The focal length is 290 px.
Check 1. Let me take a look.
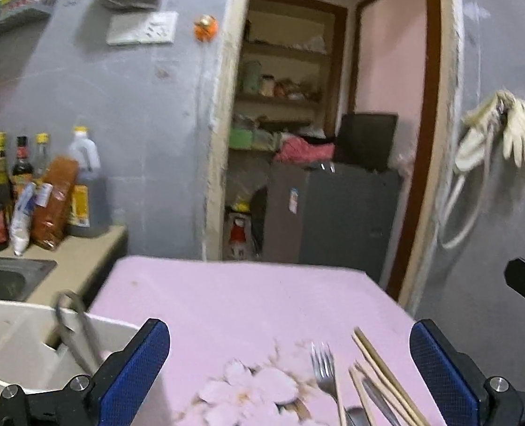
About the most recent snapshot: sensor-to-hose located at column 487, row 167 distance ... 66.0 cm
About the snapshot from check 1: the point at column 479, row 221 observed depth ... 76.2 cm
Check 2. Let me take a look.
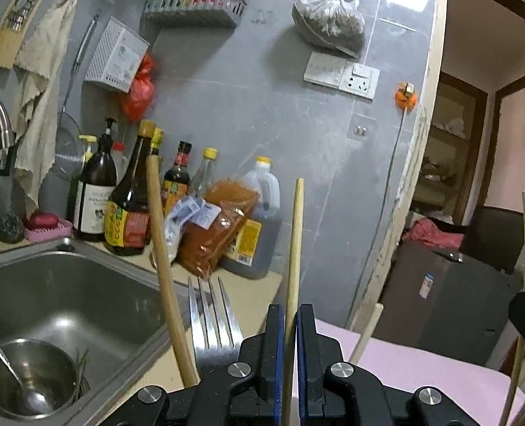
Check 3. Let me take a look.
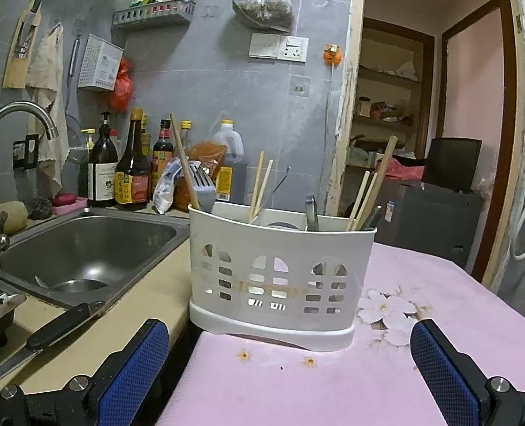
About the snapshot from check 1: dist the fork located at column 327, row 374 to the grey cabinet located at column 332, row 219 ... 96.3 cm
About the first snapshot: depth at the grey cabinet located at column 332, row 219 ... 120.2 cm
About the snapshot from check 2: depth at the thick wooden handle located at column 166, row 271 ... 10.4 cm
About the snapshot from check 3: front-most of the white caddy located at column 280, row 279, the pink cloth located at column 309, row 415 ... the pink cloth
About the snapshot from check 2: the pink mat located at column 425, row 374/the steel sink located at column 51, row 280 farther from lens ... the steel sink
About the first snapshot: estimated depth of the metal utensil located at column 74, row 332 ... 15.2 cm
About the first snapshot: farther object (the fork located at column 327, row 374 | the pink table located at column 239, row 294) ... the pink table
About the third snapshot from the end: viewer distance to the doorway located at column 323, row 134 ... 194.5 cm
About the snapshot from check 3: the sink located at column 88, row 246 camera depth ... 63.7 cm
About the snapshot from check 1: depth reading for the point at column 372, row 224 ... 127.3 cm
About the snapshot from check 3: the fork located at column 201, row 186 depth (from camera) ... 31.9 cm
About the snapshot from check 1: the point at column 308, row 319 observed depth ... 38.0 cm
